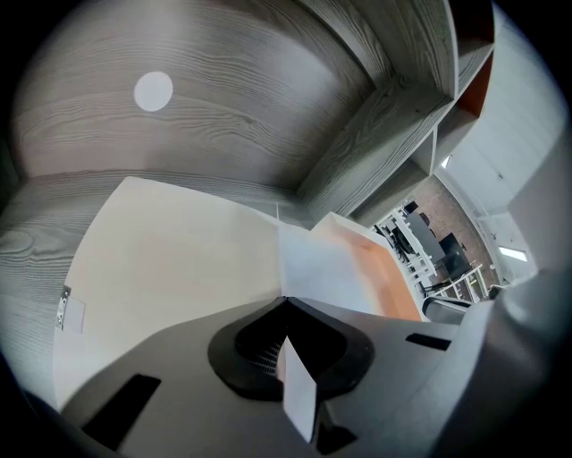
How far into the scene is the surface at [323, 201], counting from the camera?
10 inches

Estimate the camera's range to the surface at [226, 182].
9 inches

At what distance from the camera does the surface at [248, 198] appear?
9 inches

